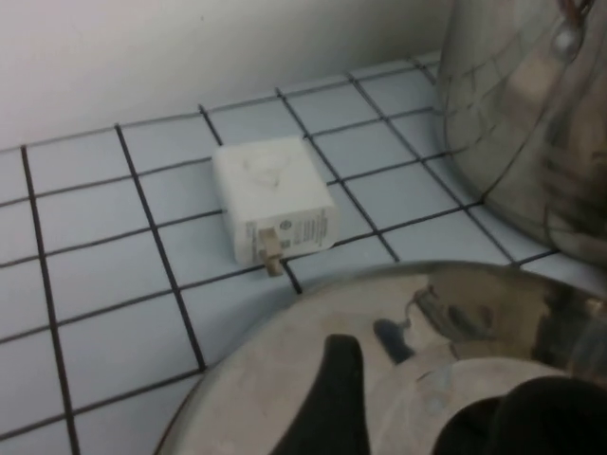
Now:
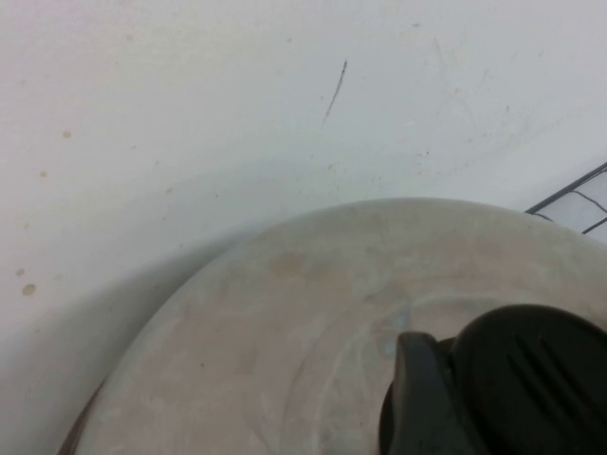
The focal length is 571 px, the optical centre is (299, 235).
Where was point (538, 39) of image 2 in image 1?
out of view
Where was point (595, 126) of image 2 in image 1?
out of view
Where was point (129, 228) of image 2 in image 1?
out of view
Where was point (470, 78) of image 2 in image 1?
out of view
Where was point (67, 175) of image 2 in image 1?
out of view
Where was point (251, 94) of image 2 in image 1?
out of view
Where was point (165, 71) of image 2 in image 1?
out of view
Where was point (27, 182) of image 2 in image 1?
out of view
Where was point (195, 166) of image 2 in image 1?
out of view
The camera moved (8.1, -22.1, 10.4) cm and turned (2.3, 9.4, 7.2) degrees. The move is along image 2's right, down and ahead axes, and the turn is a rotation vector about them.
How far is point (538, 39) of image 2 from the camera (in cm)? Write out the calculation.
Match in image 1: out of view, so can't triangulate
Depth by eye ≈ 31.8 cm
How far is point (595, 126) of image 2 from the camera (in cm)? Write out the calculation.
Match in image 1: out of view, so can't triangulate
Depth by eye ≈ 44.7 cm
